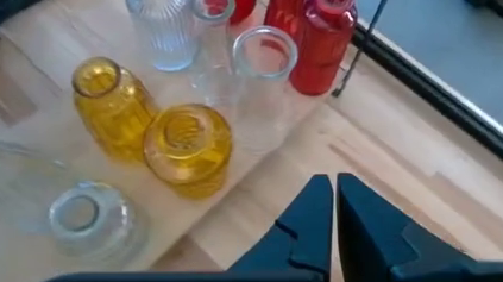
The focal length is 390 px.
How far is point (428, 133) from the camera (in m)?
0.488
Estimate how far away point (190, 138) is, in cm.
29.7
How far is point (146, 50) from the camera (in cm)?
40.8
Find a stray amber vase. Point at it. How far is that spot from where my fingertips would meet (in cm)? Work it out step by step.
Where the fingertips would meet: pixel (333, 189), depth ≈ 10.9 cm
Stray amber vase: pixel (115, 106), depth ≈ 30.6 cm
Forward = object depth − fingertip depth = 30.6 − 10.9 = 19.7 cm
Right of the fingertips ≈ -15.4 cm
Down from the fingertips ≈ -3.2 cm
Distance = √(forward² + right² + down²) = √(19.7² + (-15.4)² + (-3.2)²) = 25.2 cm
